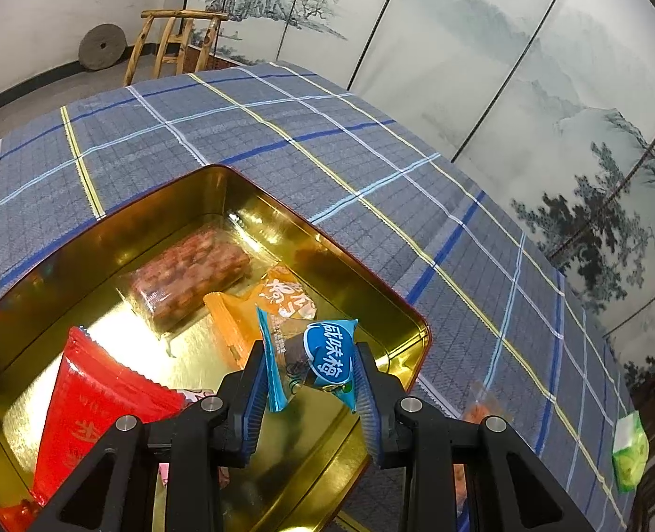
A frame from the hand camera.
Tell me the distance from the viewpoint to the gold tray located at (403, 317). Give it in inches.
6.4
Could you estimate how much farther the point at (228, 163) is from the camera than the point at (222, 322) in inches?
4.2
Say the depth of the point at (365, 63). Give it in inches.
35.6
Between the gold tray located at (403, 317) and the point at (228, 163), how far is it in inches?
8.3
